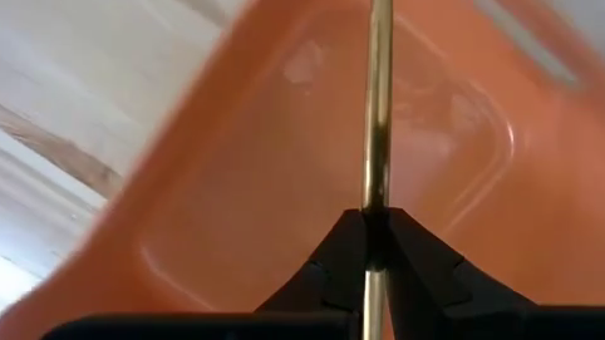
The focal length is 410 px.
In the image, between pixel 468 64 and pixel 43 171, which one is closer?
pixel 468 64

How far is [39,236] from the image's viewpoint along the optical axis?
219 millimetres

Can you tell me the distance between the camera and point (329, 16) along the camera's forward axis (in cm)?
16.6

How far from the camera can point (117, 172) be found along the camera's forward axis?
201 mm

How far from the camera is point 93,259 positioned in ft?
0.718

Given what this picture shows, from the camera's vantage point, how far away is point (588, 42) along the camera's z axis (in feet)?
0.515

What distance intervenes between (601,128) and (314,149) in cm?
12.8

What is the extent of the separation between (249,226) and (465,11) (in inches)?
5.42

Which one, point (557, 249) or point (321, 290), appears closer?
point (321, 290)

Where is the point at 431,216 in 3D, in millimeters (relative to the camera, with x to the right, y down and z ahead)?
(61, 22, 189)

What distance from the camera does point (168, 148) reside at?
19.4 centimetres

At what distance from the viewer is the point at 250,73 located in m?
0.178

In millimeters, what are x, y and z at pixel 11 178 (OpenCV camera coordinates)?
(-141, 4, 209)

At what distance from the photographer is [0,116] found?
0.198 metres

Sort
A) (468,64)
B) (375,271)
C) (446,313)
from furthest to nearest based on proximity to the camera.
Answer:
(468,64)
(375,271)
(446,313)

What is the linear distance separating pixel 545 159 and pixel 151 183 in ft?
0.605

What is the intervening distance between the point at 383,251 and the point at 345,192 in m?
0.104

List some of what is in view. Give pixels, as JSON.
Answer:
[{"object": "gold spoon", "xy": [375, 79]}]
